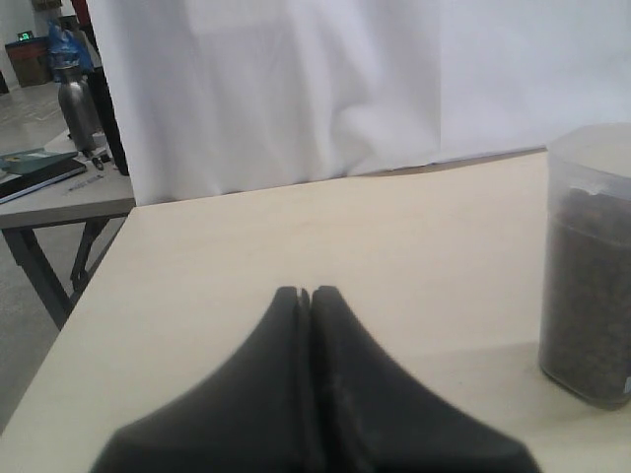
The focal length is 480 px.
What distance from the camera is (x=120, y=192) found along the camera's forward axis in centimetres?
79.6

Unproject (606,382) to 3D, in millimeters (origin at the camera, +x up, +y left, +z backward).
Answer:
(-105, -183, -305)

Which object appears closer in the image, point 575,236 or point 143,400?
point 575,236

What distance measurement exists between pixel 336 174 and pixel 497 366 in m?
0.392

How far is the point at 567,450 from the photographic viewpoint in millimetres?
293

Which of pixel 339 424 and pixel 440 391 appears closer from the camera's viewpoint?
pixel 339 424

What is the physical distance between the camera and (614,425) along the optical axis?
0.998 ft

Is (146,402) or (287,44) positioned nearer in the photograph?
(146,402)

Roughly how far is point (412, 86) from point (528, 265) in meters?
0.284

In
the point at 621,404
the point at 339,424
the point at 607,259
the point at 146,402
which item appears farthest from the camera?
the point at 146,402

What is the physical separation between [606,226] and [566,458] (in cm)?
14.0

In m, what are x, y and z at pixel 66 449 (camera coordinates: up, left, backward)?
(-0.165, 0.174, -0.344)

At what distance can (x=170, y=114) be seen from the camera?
64.8cm

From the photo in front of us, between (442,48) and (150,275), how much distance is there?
17.47 inches

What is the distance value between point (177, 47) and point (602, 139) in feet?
1.618

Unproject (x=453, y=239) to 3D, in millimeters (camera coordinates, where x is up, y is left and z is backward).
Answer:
(-27, -148, -517)

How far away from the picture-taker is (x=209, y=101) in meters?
0.638

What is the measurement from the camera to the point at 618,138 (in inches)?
11.59

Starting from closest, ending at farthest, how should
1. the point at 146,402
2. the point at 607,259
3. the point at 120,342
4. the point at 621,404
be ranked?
the point at 607,259 < the point at 621,404 < the point at 146,402 < the point at 120,342

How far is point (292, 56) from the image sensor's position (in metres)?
0.611

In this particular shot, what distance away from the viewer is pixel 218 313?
1.505ft

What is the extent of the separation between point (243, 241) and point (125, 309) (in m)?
0.149

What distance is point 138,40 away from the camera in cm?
60.8
